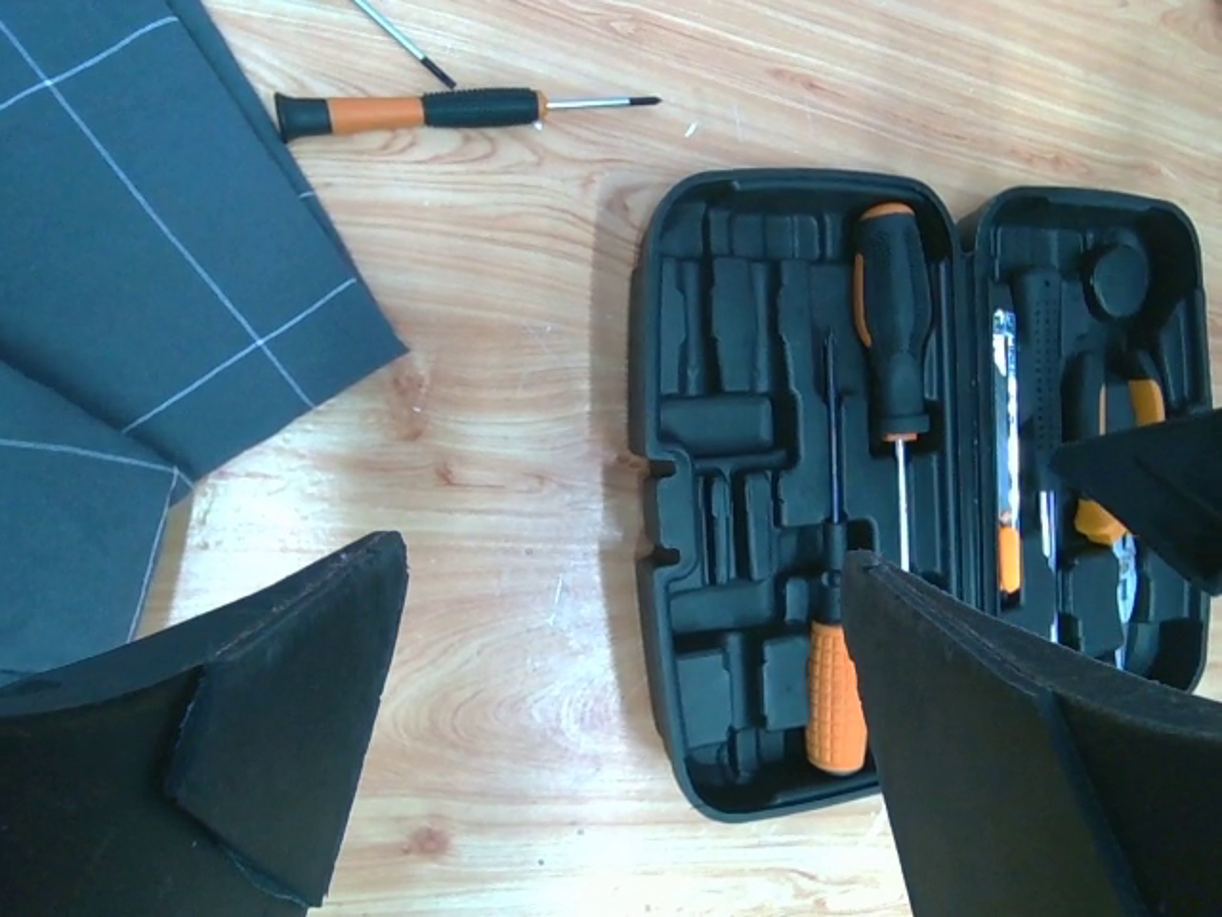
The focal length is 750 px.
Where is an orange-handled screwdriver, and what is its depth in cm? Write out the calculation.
Position in the image: (837, 721)
Edges: (836, 386), (836, 774)
Span in pixels = 774 - 386 = 388 px
True span ≈ 16.0 cm
Depth = focal length · true span / span in pixels = 750 · 16.0 / 388 = 30.9 cm
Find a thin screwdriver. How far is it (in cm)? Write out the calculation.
Position in the image: (468, 106)
Edges: (278, 117), (608, 108)
Span in pixels = √((608 - 278)² + (117 - 108)²) = 330 px
True span ≈ 12.2 cm
Depth = focal length · true span / span in pixels = 750 · 12.2 / 330 = 27.7 cm
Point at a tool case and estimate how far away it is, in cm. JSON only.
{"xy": [745, 266], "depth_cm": 29.1}
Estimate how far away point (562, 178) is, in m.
0.29
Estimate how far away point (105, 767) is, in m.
0.07
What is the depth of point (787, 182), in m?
0.28
